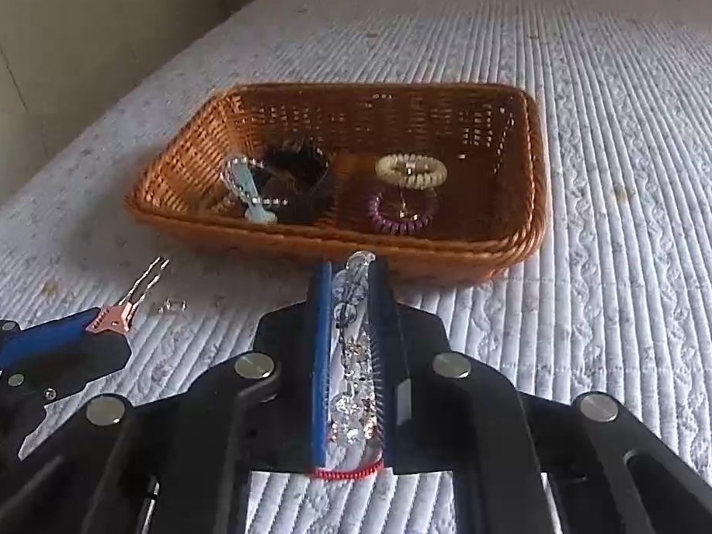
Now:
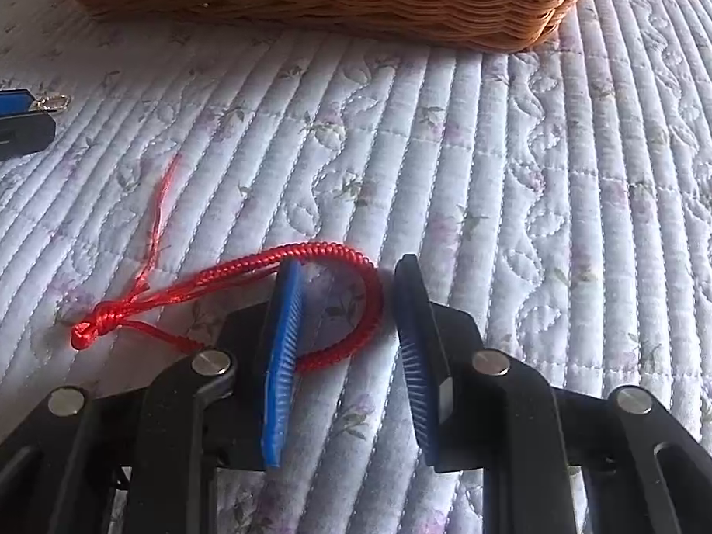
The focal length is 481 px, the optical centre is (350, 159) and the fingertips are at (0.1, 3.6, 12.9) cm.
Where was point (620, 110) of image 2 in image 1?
[540, 320]
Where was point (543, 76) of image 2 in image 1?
[494, 300]
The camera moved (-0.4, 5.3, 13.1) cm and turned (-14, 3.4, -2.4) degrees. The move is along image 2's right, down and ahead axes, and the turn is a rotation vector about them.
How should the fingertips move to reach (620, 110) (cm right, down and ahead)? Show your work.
Same point in image 1: (540, 320)
Lens distortion: large, but it mostly cancels out here
Corrected for the turn = (540, 320) rotated by (14, -3.4, 2.4) degrees = (495, 202)
Disparity in x = 495 - 620 = -125 px
Pixels from centre = 495 - 350 = 145 px
Depth = (focal length × move right - pixels from centre × move ahead) / disparity = (481 × (-0.4) - 145 × 13.1) / (-125) = (-192.4 - 1899.5) / (-125) = -2091.9 / (-125) = 16.7 cm
Right of the camera ≈ 10.7 cm
Down from the camera ≈ -1.9 cm
From the fingertips = (right, down, depth) - fingertips = (10.7, -1.9, 16.7) - (0.1, 3.6, 12.9) = (10.6, -5.5, 3.8) cm
Between the fingers? no
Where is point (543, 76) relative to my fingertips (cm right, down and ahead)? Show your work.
Same point in image 1: (494, 300)
Lens distortion: too large to triangulate
Depth by eye ≈ 17.6 cm
Right of the camera ≈ 7.6 cm
Down from the camera ≈ -3.2 cm
From the fingertips = (right, down, depth) - fingertips = (7.6, -3.2, 17.6) - (0.1, 3.6, 12.9) = (7.5, -6.8, 4.7) cm
Between the fingers? no
